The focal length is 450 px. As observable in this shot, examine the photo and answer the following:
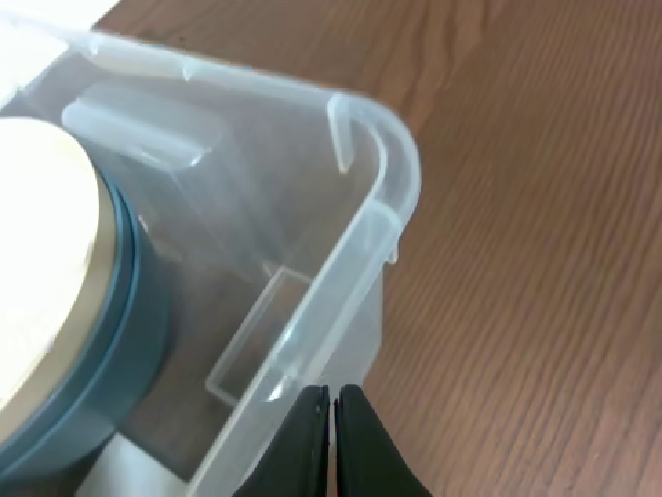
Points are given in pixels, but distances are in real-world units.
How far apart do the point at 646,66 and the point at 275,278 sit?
0.268 m

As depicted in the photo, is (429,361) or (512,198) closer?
(429,361)

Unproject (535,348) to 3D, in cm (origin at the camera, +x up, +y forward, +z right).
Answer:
(-4.8, 21.5, 9.8)

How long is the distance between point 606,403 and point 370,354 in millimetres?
106

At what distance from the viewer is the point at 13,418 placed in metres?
0.135

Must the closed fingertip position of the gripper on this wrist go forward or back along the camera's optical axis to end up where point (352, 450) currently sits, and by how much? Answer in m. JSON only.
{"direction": "back", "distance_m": 0.030}

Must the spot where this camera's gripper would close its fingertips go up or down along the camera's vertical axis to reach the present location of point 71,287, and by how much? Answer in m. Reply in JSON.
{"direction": "up", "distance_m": 0.020}

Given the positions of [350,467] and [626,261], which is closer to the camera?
[350,467]

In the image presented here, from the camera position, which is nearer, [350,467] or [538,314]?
[350,467]

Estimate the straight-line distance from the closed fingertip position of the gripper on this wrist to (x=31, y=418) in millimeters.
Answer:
106

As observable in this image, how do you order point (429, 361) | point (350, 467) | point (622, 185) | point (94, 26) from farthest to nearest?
point (94, 26)
point (622, 185)
point (429, 361)
point (350, 467)

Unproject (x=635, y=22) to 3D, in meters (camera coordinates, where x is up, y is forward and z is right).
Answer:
(0.153, 0.306, 0.207)

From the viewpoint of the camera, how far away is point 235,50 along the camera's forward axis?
37.5 cm

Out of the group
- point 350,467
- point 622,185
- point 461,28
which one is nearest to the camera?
point 350,467

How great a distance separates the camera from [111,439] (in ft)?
0.736

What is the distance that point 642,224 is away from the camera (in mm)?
235

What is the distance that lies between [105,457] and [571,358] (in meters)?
0.232

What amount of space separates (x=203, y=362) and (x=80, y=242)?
103mm

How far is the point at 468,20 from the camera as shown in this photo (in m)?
0.339

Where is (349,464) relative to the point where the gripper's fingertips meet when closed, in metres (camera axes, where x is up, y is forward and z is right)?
(0.004, -0.033, 0.006)

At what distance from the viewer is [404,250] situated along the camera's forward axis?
10.01 inches

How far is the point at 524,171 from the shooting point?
264mm

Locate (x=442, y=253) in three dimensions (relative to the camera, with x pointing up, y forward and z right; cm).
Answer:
(-0.3, 24.9, 6.1)

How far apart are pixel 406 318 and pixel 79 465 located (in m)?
0.181

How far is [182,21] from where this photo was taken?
1.354ft

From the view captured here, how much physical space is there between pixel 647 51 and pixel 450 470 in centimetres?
28.7

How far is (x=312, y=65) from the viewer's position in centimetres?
34.7
